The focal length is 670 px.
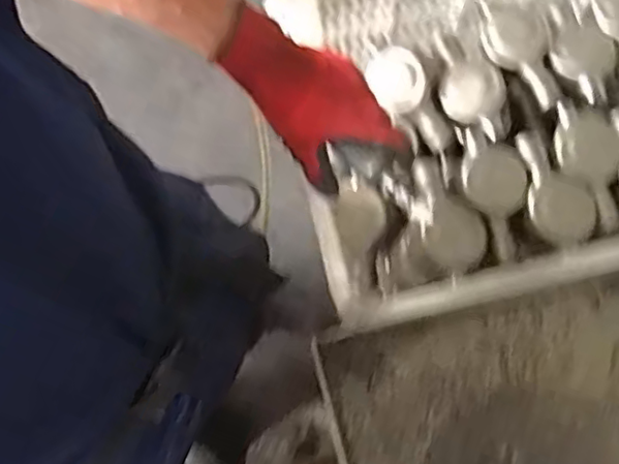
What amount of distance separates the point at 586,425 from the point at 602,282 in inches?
6.33

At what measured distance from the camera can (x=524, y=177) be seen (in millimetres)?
740

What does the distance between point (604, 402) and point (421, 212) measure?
34.5cm

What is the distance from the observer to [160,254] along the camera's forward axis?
0.448 meters

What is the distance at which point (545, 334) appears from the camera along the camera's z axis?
0.731m

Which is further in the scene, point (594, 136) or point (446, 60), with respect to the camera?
point (446, 60)

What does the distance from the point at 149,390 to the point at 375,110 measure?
27.8 cm

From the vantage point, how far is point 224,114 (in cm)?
152.8

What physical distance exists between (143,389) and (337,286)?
0.246 meters

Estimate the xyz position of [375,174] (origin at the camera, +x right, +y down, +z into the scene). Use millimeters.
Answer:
(58, -51, 583)

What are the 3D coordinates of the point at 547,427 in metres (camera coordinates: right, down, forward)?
(0.262, 0.215, 0.720)

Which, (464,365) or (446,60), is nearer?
(464,365)

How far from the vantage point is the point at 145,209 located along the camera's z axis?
435mm

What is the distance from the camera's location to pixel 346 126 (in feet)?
1.778

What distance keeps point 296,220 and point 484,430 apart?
761mm

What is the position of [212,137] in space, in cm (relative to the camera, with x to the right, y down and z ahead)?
(-21.5, -21.0, 151.8)

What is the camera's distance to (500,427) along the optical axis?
722 millimetres

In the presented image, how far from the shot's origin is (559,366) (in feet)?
2.398

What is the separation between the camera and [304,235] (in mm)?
1412

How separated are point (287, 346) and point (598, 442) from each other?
84.4 cm

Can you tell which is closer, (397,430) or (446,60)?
(397,430)
